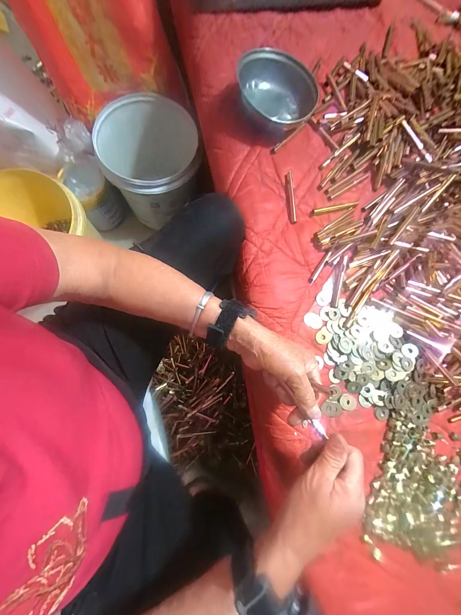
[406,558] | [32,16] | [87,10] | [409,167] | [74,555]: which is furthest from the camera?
[32,16]

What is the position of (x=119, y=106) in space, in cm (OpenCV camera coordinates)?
(-29.0, -52.8, 62.5)

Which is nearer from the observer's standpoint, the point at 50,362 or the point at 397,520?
the point at 50,362

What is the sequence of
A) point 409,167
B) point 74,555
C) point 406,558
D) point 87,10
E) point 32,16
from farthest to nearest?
point 32,16, point 87,10, point 409,167, point 406,558, point 74,555

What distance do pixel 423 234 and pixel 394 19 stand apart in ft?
1.578

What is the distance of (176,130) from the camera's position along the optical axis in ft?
2.243

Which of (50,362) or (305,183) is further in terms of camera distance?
(305,183)

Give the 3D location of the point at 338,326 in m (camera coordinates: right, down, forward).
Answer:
(0.173, 0.030, 0.381)

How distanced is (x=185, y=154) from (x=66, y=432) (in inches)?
32.91

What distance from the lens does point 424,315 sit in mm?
385

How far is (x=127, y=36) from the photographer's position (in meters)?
0.603

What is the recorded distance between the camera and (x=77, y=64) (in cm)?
62.4

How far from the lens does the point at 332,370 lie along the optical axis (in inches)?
14.60

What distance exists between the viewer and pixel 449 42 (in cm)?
49.8

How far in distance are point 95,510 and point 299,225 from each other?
18.53 inches

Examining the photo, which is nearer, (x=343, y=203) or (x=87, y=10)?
(x=343, y=203)

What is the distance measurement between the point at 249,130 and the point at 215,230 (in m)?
0.192

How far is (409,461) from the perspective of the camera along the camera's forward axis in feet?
1.138

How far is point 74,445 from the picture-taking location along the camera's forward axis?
233 millimetres

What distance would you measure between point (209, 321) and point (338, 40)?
2.040 feet

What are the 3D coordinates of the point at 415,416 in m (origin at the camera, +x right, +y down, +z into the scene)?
(0.282, 0.165, 0.363)

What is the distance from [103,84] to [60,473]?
0.866 metres

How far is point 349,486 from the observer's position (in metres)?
0.234
